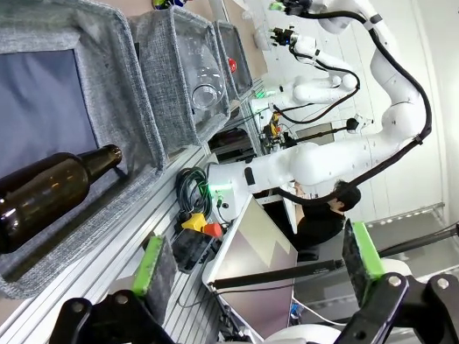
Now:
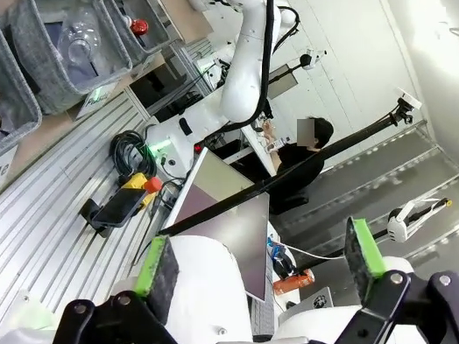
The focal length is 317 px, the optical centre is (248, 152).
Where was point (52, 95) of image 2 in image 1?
[168, 137]
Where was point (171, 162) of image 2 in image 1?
[224, 205]
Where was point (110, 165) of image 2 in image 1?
[173, 199]
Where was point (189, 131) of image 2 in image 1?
[252, 182]
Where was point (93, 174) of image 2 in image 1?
[158, 205]
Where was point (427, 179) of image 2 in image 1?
[432, 260]
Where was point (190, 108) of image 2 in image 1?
[257, 159]
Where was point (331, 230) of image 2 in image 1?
[329, 290]
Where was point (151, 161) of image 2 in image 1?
[208, 201]
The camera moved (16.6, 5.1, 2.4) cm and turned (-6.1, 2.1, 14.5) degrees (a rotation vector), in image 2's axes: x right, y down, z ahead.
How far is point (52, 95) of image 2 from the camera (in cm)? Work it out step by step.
Same point in image 1: (168, 137)
Lens distortion: too large to triangulate
Depth by eye: about 42.6 cm
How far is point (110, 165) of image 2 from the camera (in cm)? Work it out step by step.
Same point in image 1: (173, 199)
Lens distortion: too large to triangulate
Depth by eye: about 78.6 cm
